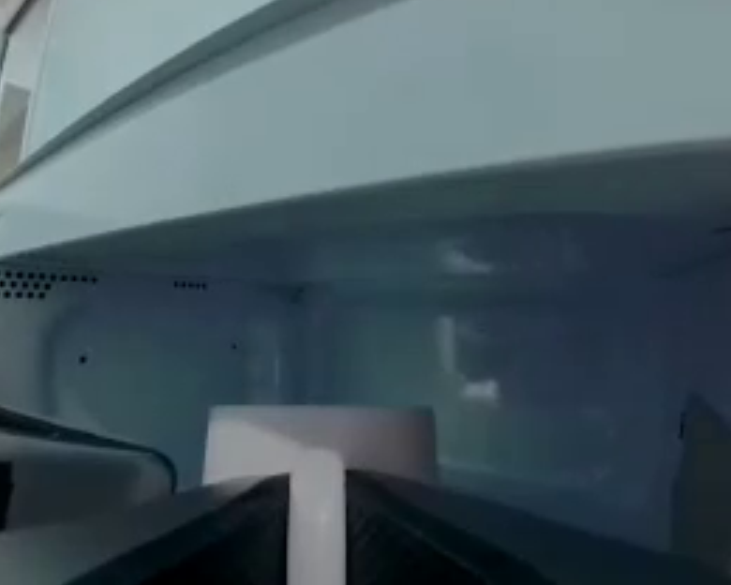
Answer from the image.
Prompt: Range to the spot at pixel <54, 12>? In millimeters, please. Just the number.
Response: 1242

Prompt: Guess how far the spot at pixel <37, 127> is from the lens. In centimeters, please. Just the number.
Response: 121.2

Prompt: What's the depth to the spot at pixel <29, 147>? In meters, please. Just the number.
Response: 1.241

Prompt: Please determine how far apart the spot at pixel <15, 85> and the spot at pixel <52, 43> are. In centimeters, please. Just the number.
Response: 97.9

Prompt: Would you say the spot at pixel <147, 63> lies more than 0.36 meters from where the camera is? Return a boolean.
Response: true

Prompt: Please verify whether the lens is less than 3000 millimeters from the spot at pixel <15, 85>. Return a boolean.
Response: true

